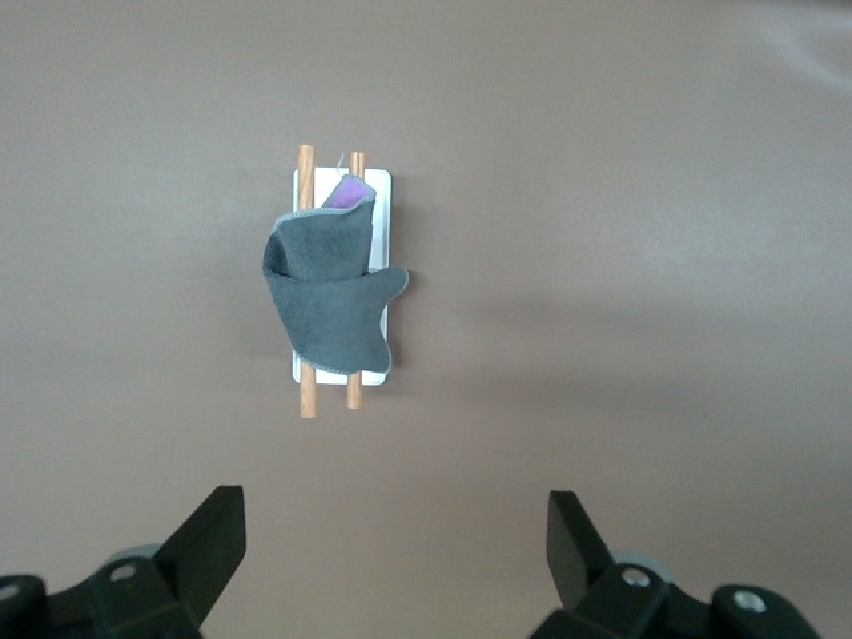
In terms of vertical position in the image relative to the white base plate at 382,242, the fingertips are further down.
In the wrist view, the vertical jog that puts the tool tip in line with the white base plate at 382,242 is 11.7 cm up.
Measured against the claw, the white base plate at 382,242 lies left.
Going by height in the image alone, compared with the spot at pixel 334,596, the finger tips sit higher.
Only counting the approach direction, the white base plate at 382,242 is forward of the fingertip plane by 42.5 cm.
